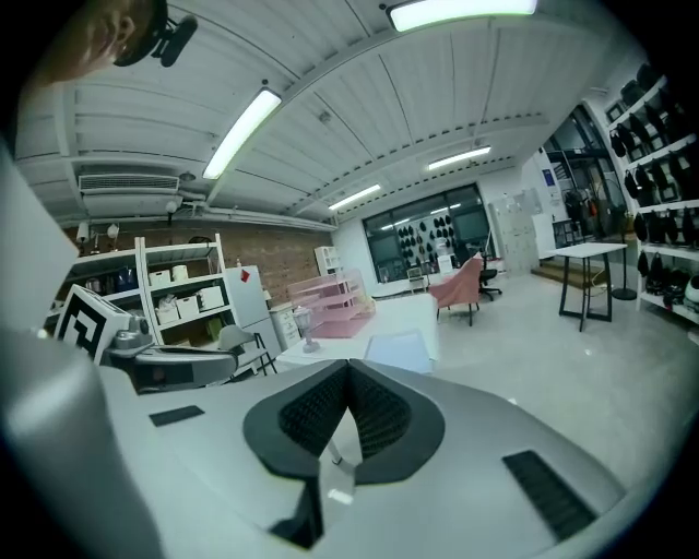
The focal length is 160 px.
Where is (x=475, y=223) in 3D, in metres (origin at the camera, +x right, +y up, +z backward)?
(3.421, 1.469, -3.615)

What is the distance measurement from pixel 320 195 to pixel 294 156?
1.230 meters

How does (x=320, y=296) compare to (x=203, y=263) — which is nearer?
(x=320, y=296)

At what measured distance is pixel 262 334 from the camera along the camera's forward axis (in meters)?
2.270

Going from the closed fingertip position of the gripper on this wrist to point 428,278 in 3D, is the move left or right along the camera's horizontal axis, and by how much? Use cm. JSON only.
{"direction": "right", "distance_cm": 220.6}

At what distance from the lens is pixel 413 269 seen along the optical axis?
4459 mm

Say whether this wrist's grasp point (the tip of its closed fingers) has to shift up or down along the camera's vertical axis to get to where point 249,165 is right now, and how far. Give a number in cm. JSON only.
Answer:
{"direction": "up", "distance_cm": 171.5}

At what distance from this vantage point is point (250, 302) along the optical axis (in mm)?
2214

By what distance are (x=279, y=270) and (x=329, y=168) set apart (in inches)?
91.49

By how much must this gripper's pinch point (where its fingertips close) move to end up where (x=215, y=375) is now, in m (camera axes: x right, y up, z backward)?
(-0.121, -0.041, -0.014)

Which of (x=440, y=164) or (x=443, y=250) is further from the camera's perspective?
(x=443, y=250)

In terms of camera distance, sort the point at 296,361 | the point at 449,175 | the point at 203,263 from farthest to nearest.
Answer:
the point at 449,175 > the point at 203,263 > the point at 296,361

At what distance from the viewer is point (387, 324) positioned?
0.715 metres

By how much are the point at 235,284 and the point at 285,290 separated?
149.2cm

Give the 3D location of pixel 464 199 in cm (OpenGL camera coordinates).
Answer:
(316.7, 213.5, -363.4)

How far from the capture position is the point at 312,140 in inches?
72.71

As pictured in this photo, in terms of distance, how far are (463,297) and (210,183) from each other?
400.2 cm

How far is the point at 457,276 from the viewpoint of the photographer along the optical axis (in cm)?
188.8

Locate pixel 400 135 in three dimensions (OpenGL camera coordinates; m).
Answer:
(0.826, 2.224, -2.025)

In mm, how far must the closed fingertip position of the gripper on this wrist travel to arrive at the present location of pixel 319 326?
695

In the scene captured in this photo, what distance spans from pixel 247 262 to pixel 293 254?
125.0cm

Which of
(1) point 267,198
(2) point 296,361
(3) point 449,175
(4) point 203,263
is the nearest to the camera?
(2) point 296,361

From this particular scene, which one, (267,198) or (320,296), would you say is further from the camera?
(267,198)

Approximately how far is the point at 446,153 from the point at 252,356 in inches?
186.07

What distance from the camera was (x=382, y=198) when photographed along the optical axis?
177.36 inches

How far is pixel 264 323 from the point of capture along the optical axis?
7.710 feet

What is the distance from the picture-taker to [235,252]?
2.692 metres
